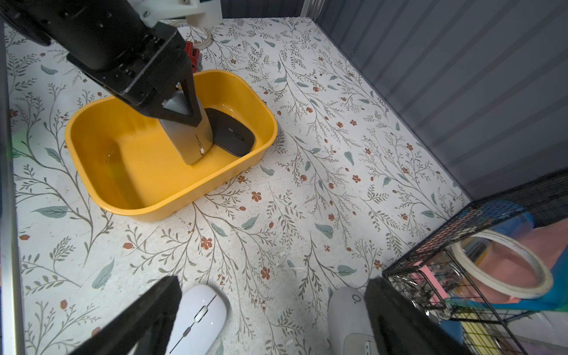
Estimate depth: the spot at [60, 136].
28.3 cm.
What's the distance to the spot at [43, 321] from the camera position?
19.7 cm.
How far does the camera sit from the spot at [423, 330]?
6.6 cm.
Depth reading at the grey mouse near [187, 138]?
26.4 cm.
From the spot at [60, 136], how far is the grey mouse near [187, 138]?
19.1 cm.
